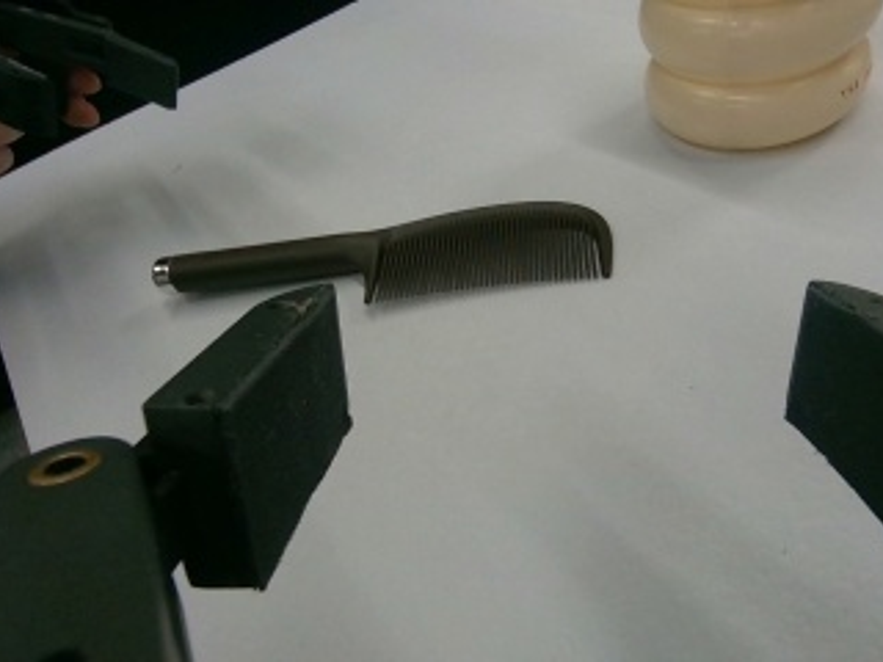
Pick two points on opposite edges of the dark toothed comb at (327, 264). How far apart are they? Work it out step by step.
Physical size: about 21.6 cm
Edges: (156, 283), (612, 234)
Size in pixels = sqrt((612 - 156)^2 + (283 - 234)^2) = 459 px
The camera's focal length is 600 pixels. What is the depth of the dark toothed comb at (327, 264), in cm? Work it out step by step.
Distance = focal length * physical size / size in pixels = 600 * 21.6 / 459 = 28.2 cm
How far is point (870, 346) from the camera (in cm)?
8.7
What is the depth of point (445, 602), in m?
0.17
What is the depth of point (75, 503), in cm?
6.0
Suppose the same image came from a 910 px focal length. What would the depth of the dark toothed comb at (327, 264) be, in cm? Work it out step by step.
Distance = focal length * physical size / size in pixels = 910 * 21.6 / 459 = 42.8 cm
